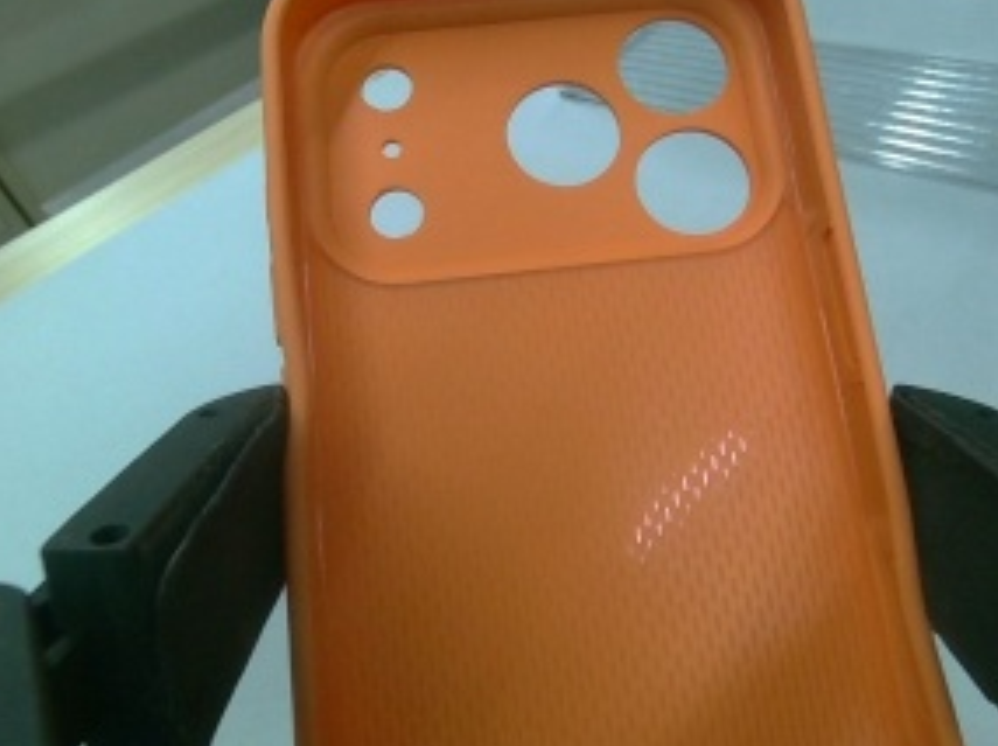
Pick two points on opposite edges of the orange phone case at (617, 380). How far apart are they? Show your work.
True span ≈ 6.7 cm
Edge pixels: (293, 397), (877, 368)
Apparent span = sqrt((877 - 293)^2 + (397 - 368)^2) = 585 px
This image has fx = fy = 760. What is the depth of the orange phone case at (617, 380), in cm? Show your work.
Distance from the camera = focal length * true span / apparent span = 760 * 6.7 / 585 = 8.7 cm
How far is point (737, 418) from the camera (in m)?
0.092
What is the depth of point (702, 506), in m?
0.090
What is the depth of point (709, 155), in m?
0.331
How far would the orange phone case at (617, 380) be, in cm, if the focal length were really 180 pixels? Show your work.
Distance from the camera = focal length * true span / apparent span = 180 * 6.7 / 585 = 2.1 cm
